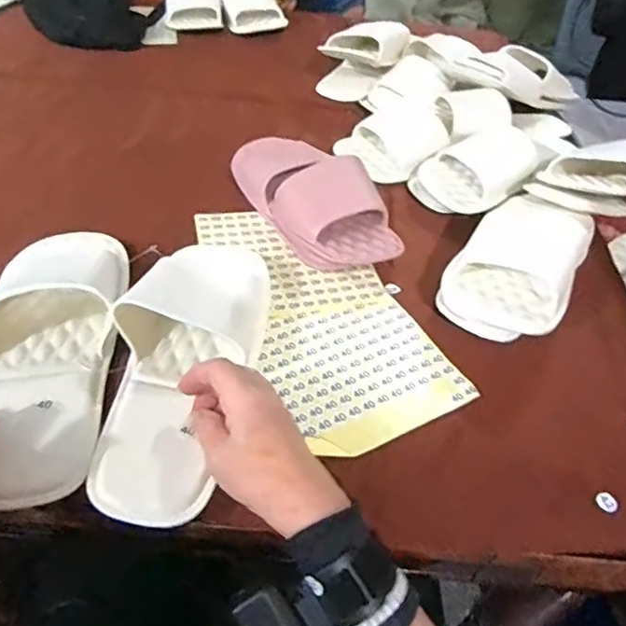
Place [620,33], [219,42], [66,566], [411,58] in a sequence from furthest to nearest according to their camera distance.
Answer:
[620,33]
[219,42]
[411,58]
[66,566]

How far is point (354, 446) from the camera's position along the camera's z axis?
0.427 metres

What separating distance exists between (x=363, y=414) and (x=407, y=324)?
11.4 centimetres

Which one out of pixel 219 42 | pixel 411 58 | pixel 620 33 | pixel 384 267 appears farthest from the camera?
pixel 620 33

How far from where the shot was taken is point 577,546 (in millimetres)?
421

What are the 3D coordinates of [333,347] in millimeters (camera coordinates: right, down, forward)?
(18, 31, 499)

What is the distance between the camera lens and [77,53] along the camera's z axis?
841 mm

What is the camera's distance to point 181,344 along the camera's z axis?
0.473 metres

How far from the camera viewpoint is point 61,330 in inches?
18.46

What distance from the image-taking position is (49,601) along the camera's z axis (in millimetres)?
395

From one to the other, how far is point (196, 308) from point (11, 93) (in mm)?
507

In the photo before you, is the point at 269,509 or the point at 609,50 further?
the point at 609,50

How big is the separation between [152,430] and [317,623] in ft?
0.572

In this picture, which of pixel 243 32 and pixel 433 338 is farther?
pixel 243 32

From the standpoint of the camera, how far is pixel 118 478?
1.266 feet

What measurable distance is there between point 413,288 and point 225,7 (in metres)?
0.697

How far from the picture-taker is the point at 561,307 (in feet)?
1.612

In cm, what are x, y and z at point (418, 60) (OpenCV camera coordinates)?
(15.4, -36.9, 81.2)

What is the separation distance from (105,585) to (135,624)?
3.7 centimetres

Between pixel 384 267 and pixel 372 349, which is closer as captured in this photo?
pixel 372 349

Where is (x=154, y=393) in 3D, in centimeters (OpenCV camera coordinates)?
(-12.4, 6.3, 43.7)

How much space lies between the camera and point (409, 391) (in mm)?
471

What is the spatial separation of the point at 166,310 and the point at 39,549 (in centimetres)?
19.5
